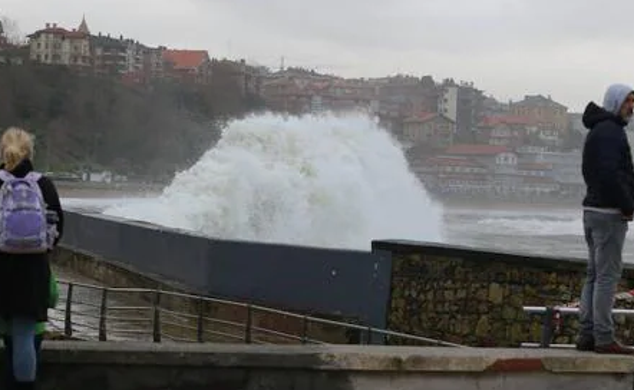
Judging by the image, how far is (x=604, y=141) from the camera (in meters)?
6.65

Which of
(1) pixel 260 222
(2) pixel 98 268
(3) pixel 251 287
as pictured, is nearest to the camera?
(3) pixel 251 287

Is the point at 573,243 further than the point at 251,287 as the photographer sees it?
Yes

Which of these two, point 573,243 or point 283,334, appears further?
point 573,243

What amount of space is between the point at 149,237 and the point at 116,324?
342 centimetres

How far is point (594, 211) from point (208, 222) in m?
18.3

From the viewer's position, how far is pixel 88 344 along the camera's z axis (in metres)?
5.90

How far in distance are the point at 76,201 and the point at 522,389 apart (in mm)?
67990

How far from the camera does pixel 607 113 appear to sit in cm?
679

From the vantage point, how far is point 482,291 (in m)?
12.1

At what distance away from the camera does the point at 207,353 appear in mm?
5988

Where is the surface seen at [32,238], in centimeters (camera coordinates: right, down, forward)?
(-147, 23, 521)

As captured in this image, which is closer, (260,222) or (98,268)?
(98,268)

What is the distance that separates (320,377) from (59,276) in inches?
496

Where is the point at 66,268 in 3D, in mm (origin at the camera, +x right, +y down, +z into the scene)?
(-4749, 1404, 19132)

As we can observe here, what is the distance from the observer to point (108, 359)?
229 inches

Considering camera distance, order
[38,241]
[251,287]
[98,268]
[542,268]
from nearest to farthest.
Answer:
1. [38,241]
2. [542,268]
3. [251,287]
4. [98,268]

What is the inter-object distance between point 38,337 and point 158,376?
2.56 ft

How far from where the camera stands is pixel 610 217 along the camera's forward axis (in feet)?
22.0

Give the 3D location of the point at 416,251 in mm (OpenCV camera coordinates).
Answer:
(1230, 700, 12683)

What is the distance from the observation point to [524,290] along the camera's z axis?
1169 cm

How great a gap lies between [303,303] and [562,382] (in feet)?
22.8

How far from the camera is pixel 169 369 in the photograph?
5.95 metres
